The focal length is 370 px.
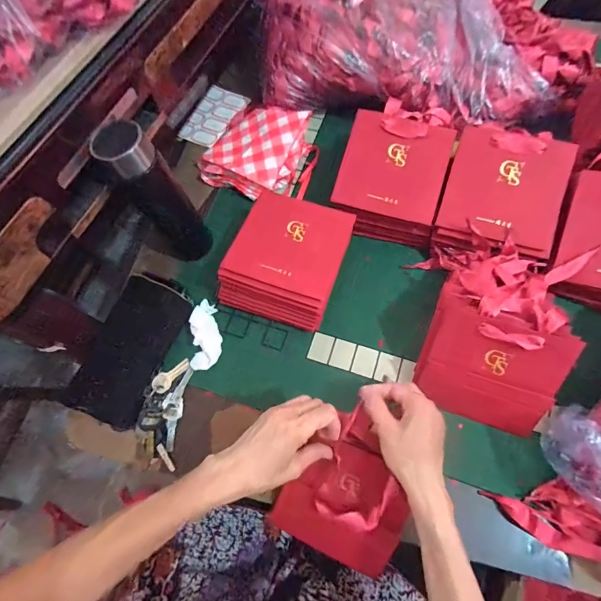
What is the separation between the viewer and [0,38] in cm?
31.3

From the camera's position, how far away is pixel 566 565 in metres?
0.400

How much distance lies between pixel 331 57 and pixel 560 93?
38.8 centimetres

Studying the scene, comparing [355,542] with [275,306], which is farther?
[275,306]

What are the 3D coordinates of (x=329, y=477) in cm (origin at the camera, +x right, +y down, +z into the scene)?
(3.3, 19.8, 40.8)

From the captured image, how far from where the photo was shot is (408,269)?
1.782 ft

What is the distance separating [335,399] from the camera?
1.561 ft

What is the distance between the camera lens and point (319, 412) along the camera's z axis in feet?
1.221

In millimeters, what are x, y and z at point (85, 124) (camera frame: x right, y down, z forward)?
(-226, -185, 385)

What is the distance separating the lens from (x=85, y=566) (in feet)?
1.010

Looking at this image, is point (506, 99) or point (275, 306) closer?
point (275, 306)

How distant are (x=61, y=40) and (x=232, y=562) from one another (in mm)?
626

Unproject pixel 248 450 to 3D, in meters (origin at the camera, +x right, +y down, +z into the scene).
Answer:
(-0.051, 0.147, 0.358)

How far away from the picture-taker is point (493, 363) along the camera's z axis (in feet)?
1.362

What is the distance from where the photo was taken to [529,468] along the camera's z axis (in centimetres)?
42.1

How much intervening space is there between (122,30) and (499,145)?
462 mm

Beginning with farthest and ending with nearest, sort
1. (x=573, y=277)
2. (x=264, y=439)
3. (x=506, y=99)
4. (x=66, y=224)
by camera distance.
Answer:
1. (x=506, y=99)
2. (x=573, y=277)
3. (x=66, y=224)
4. (x=264, y=439)

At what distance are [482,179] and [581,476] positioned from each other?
14.18 inches

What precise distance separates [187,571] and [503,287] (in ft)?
1.727

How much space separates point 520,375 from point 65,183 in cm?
53.9

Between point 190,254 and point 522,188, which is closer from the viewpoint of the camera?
point 522,188

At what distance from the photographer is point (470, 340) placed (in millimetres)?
418

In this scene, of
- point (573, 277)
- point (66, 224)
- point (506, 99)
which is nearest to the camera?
point (66, 224)
